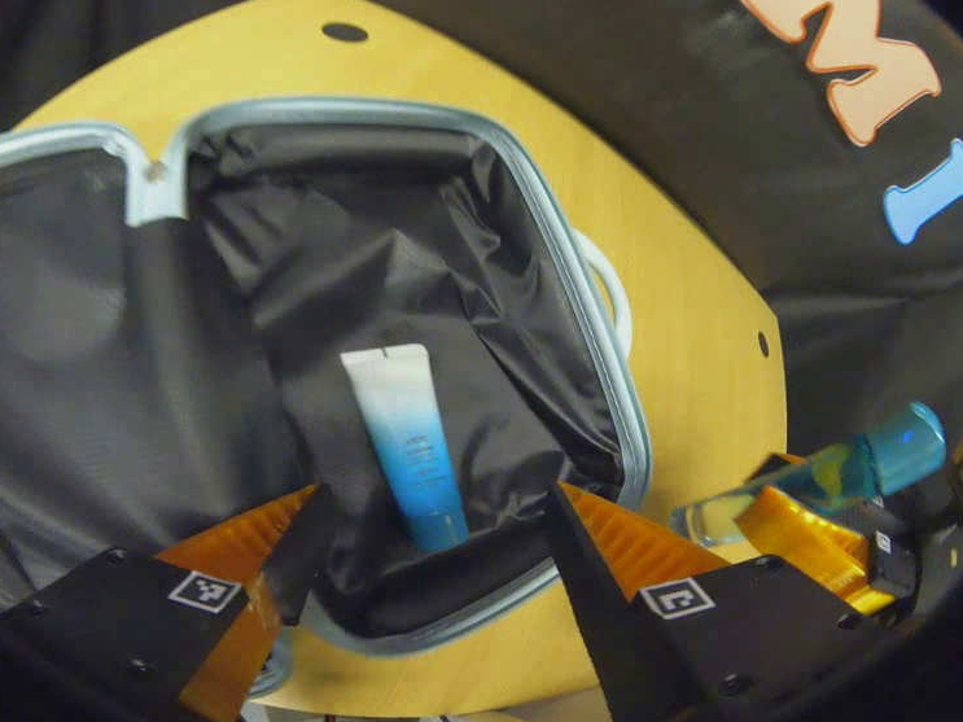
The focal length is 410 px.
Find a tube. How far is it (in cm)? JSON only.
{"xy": [388, 372], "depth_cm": 21.7}
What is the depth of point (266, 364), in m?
0.162
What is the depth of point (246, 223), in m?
0.213
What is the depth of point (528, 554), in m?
0.195
